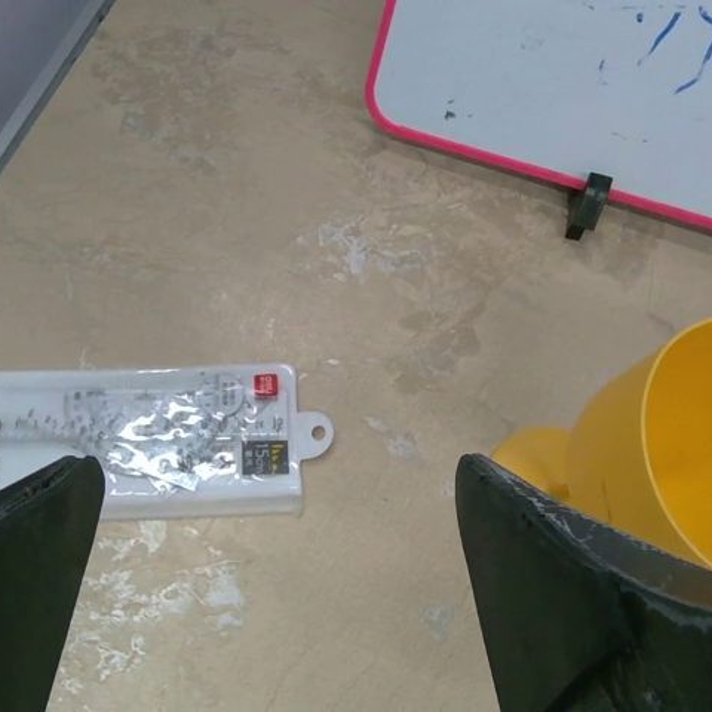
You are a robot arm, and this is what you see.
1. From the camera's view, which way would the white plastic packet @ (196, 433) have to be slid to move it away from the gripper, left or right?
left
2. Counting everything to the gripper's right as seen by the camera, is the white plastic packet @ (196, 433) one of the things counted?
no
